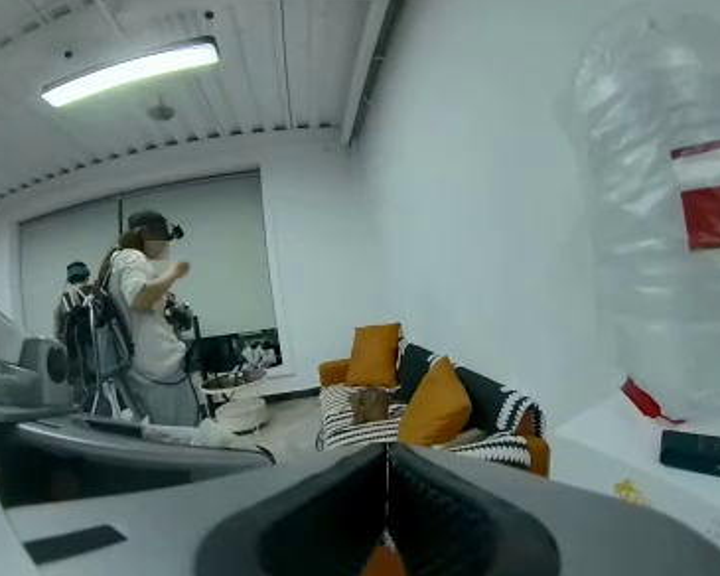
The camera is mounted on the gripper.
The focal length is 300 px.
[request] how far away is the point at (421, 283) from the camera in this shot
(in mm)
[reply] 1678 millimeters or so.
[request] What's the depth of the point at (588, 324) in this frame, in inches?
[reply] The point at (588, 324) sits about 23.2 inches away.
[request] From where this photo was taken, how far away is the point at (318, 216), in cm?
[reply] It's 297.4 centimeters away.
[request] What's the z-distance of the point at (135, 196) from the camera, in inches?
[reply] About 116.9 inches.
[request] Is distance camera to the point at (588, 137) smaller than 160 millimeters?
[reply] Nope.
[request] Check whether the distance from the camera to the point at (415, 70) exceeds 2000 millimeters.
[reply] Nope.
